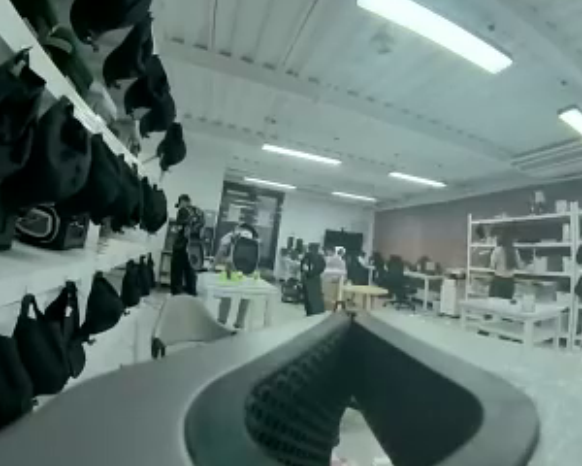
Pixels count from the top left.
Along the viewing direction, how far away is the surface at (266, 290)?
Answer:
~2.60 m
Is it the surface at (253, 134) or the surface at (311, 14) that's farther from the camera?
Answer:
the surface at (253, 134)
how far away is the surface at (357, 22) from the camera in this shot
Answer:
~1.81 m
